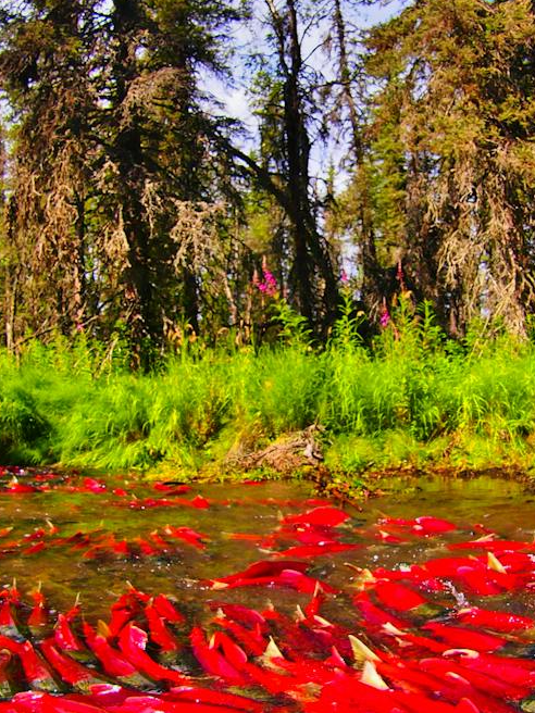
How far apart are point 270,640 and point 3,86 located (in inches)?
701

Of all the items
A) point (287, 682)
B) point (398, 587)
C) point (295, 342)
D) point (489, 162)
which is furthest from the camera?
point (489, 162)

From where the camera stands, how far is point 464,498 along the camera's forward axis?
8.78 metres

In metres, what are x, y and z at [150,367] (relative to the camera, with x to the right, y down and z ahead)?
(-2.13, 0.19, 16.88)

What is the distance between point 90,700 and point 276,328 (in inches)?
643

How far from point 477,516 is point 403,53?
15.5 metres

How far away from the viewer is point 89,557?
6.35 m

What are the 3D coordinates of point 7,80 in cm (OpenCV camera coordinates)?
(-548, -587, 1942)

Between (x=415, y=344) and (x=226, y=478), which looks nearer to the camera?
(x=226, y=478)

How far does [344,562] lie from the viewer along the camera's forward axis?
6.06 meters

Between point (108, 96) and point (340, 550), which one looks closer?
point (340, 550)

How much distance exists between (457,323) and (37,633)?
55.4 ft

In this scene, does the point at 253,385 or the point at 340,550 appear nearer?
the point at 340,550

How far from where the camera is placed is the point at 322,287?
23528 millimetres

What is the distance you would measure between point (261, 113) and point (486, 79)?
6.68 meters

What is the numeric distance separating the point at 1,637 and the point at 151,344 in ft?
45.4

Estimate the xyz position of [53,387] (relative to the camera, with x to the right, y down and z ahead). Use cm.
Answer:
(-306, 43, 1330)

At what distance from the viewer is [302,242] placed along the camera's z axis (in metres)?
21.9

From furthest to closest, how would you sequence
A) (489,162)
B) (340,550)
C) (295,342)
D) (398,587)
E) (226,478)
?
(489,162) > (295,342) > (226,478) > (340,550) > (398,587)

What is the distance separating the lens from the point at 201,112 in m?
20.1

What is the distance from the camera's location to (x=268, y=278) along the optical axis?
16177 millimetres

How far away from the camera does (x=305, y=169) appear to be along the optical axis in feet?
72.0

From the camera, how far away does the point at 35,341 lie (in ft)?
53.6
